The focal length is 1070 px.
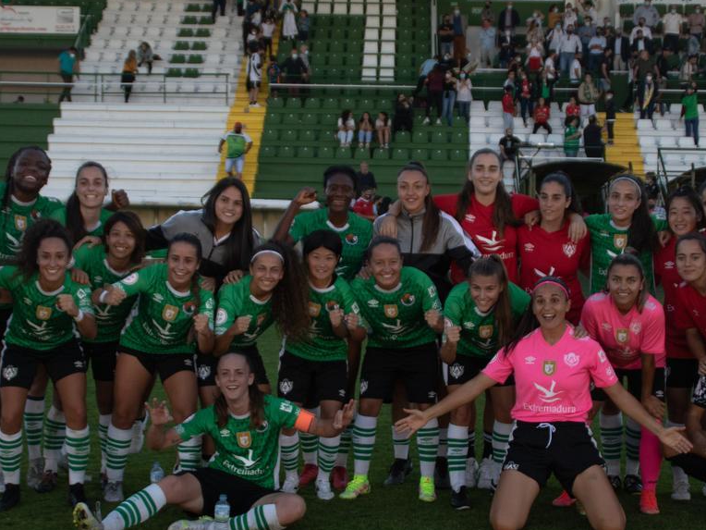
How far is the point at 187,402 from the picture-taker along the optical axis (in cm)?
567

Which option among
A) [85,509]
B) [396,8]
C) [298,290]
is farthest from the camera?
[396,8]

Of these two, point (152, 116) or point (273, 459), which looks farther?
point (152, 116)

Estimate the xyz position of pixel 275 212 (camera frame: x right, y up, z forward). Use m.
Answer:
(-1.26, 0.86, 17.40)

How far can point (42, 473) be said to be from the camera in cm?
608

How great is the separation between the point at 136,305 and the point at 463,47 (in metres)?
18.6

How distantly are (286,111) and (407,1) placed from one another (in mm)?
6123

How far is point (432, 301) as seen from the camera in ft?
18.9

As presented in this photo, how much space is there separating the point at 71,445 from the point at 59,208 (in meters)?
1.37

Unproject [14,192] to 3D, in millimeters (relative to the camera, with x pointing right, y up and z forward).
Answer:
(-1881, 400, 5967)

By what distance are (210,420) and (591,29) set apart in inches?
784

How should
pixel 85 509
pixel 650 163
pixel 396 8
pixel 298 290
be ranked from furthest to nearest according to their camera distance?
1. pixel 396 8
2. pixel 650 163
3. pixel 298 290
4. pixel 85 509

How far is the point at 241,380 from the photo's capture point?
5.25 metres

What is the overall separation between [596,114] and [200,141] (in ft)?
26.8

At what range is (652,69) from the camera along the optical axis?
72.4 feet

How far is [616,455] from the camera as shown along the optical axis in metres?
6.23

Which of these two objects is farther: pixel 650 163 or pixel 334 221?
pixel 650 163

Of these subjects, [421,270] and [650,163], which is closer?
[421,270]

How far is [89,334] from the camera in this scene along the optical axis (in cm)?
552

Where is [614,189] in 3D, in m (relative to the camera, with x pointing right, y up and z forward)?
(1.50, 0.43, 6.07)

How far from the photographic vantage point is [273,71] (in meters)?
22.9

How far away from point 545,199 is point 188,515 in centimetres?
263

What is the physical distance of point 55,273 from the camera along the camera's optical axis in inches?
213
